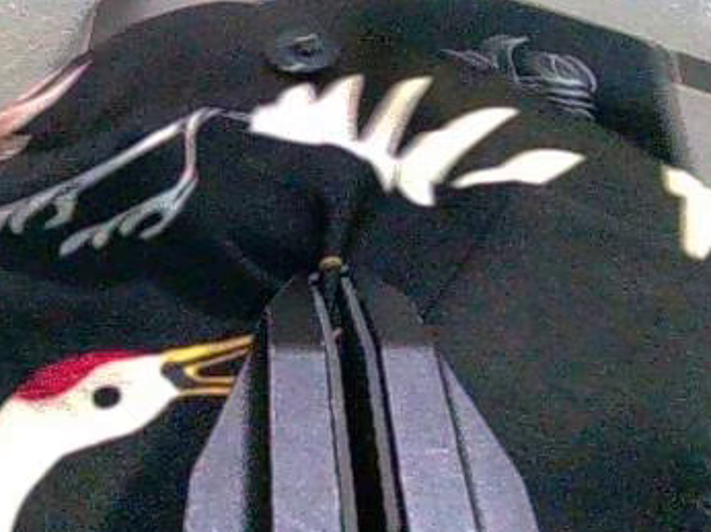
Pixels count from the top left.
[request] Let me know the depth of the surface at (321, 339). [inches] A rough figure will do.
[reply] Close to 4in.
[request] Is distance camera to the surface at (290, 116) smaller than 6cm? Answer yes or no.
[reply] No.
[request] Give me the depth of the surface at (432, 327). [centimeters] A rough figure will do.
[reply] 12cm from the camera.
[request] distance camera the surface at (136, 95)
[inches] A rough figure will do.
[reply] Close to 5in.
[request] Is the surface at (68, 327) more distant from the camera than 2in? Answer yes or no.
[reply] Yes.
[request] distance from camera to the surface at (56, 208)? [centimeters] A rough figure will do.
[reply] About 13cm from the camera.
